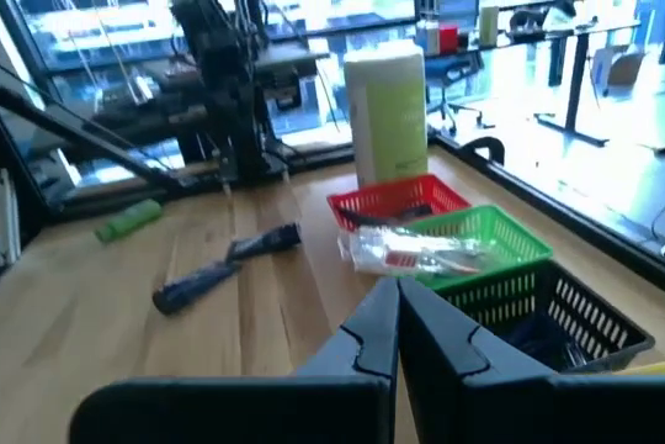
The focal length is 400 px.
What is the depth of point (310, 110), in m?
3.350
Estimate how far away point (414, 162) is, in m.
0.549
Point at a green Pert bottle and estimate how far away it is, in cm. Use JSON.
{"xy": [143, 211], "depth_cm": 63.0}
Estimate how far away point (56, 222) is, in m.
0.663
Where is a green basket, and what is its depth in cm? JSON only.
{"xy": [483, 223], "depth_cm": 45.5}
